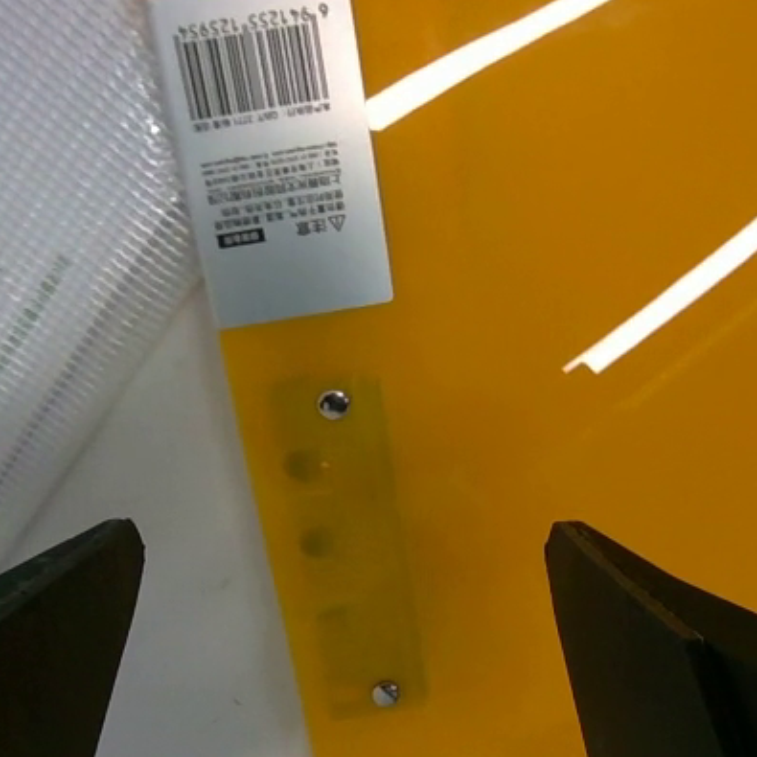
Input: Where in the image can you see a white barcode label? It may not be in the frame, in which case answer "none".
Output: (275, 150)
